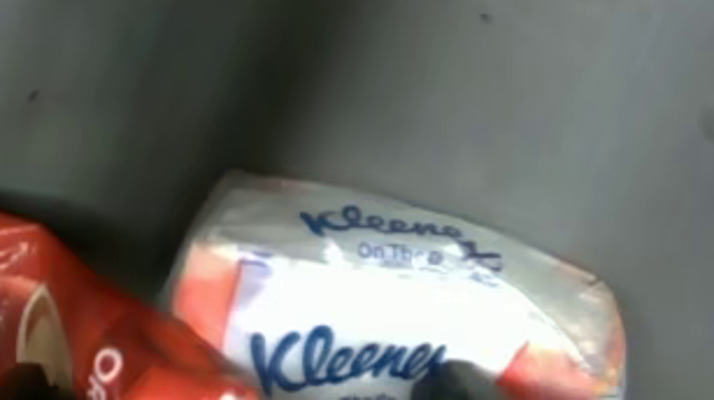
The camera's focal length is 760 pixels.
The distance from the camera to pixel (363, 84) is 10 centimeters.
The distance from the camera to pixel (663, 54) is 10 centimeters.
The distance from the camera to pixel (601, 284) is 11 centimeters.
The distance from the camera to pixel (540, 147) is 10 centimeters.
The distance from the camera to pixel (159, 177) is 11 centimeters.
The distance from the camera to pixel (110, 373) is 8 centimeters.
